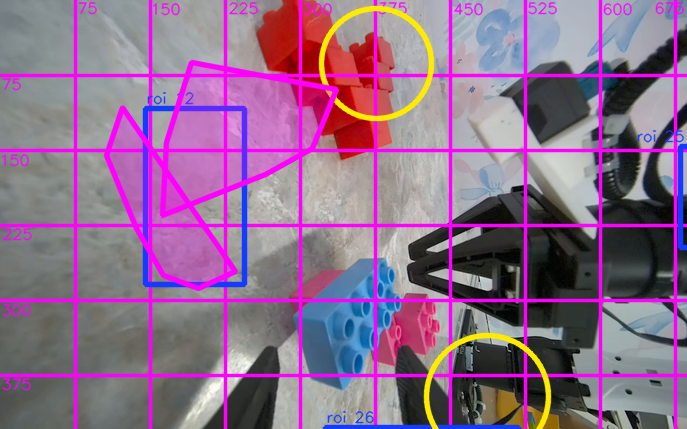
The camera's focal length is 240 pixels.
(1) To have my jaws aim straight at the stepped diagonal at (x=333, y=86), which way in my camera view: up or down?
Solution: Up
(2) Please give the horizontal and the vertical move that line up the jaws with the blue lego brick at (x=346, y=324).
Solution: Right: 3 mm, up: 6 mm
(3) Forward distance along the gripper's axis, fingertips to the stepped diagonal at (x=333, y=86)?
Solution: Around 89 mm
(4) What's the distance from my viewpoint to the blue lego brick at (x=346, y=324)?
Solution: Around 100 mm
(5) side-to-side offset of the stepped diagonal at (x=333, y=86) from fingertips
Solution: Left: 3 mm
